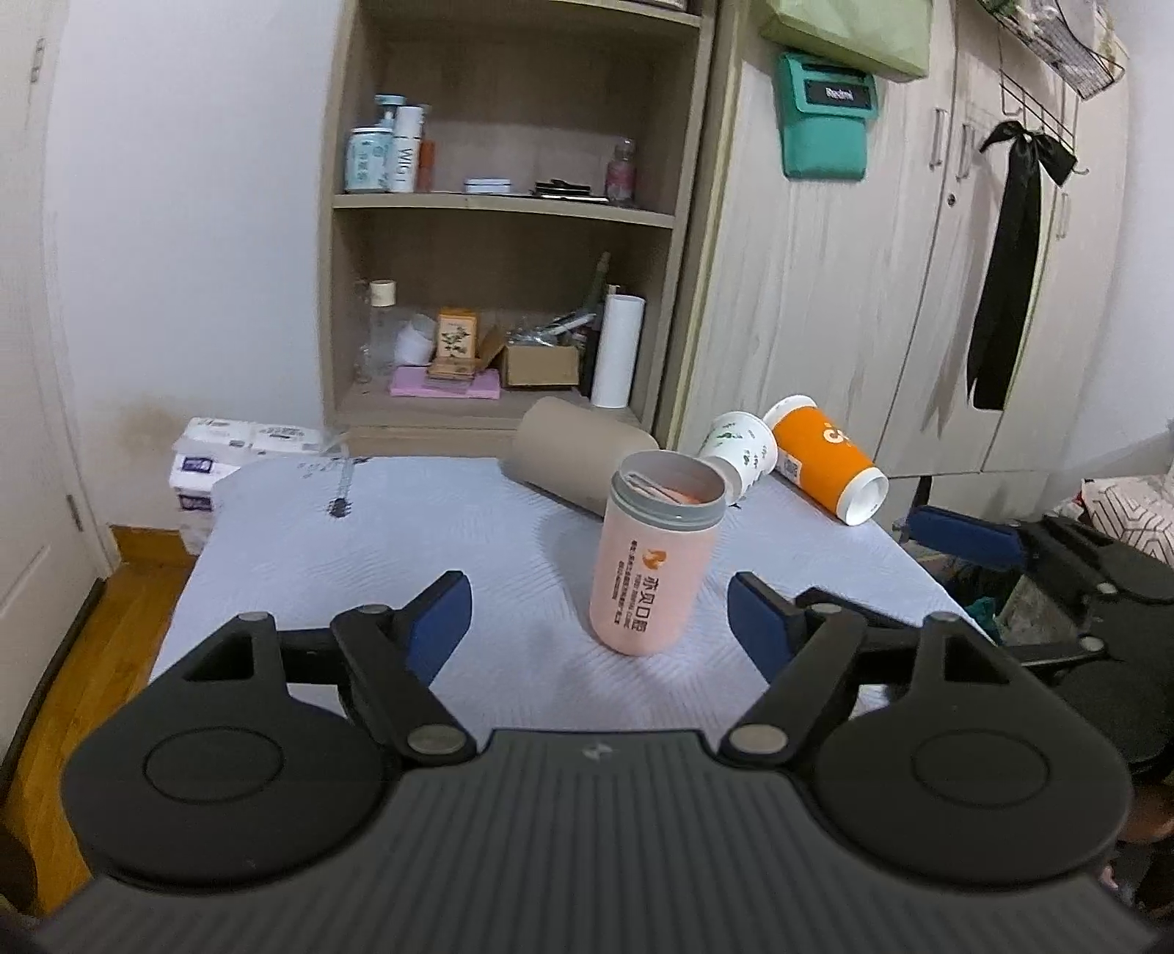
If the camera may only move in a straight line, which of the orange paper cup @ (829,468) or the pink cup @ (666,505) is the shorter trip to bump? The pink cup.
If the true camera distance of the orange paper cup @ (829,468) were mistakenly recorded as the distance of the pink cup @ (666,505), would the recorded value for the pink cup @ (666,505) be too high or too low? Too high.
